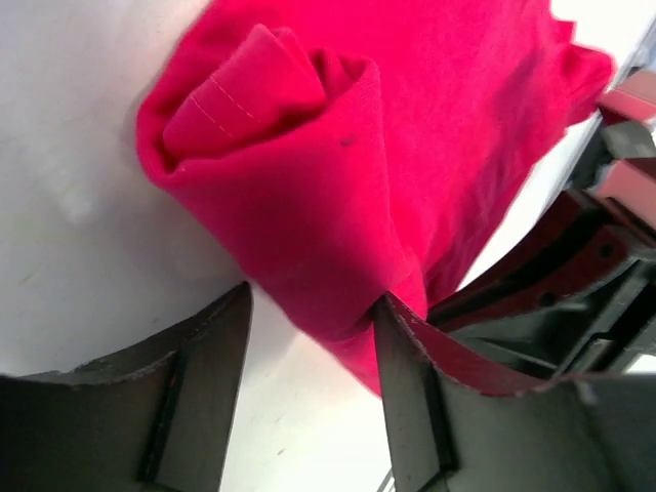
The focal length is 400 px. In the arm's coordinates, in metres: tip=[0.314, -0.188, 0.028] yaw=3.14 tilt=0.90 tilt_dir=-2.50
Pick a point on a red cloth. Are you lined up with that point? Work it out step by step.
Red cloth: at (352, 142)
Going straight down, the gripper lands at: (310, 296)
Error right in the picture ≈ -0.004 m
Error up in the picture ≈ 0.058 m
Picture right, in the arm's axes = (cos(yaw), sin(yaw)) = (cos(3.14), sin(3.14)) = (-1.000, 0.002)
Picture up, in the arm's axes = (-sin(yaw), cos(yaw)) = (-0.002, -1.000)
Move = error right × picture right + error up × picture up = -0.004 × (-1.000, 0.002) + 0.058 × (-0.002, -1.000) = (0.004, -0.058) m
New position = tip + move = (0.314, -0.188) + (0.004, -0.058) = (0.318, -0.246) m
Distance to move = √(0.004² + (-0.058)²) = 0.058 m
Lined up (within 0.02 m)? 0.058 ≥ 0.02, so no
